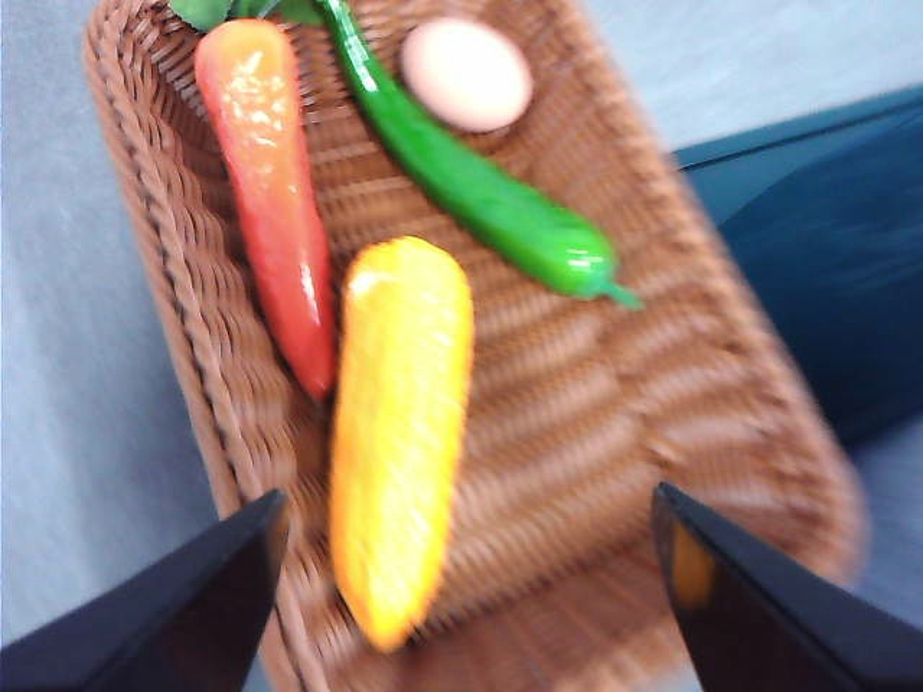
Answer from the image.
Operator: Cropping steadily from the left border, which object starts losing pixels first: the yellow corn or the green pepper at x=550, y=241?
Robot: the yellow corn
Operator: If the photo were cut along a vertical line running between the green pepper at x=550, y=241 and the yellow corn, which piece would hold the yellow corn, the left or right one?
Robot: left
Operator: If the robot turned its wrist camera as little as possible so that the brown wicker basket at x=600, y=400 ended up dead centre, would it turn left or right?
Robot: right
